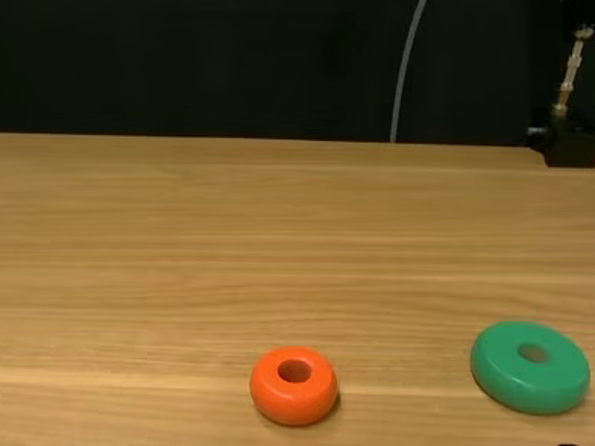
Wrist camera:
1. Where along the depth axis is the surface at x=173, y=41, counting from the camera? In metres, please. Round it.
Somewhere near 0.66 m.
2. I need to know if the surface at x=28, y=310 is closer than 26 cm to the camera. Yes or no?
No.
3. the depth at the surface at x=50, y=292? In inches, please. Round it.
It's roughly 14 in from the lens.
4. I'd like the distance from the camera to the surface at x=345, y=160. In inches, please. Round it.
Roughly 23 in from the viewpoint.
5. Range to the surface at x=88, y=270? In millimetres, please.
Somewhere near 392 mm.
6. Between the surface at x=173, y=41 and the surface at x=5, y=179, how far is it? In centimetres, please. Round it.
About 25 cm.
